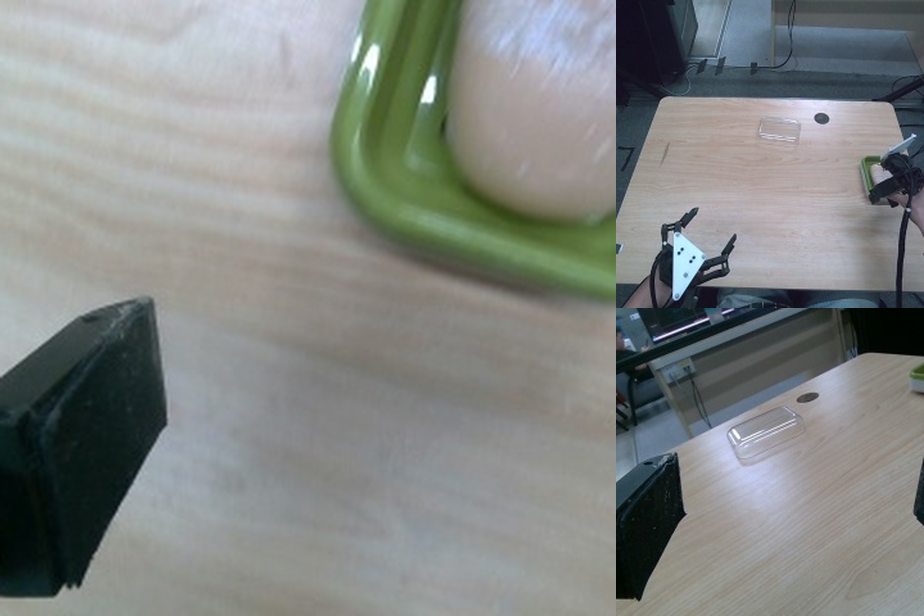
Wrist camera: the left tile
Q: From where this photo was taken, how far away is pixel x=83, y=529? Roughly is fine.
A: 8 cm.
Q: Which has more distance from the camera: pixel x=189, y=522 or the green soap dish at x=539, y=231?
A: Pixel x=189, y=522.
Q: Measure pixel x=83, y=529 to the green soap dish at x=539, y=231, straight line. Roughly is fine.
A: 11 cm.
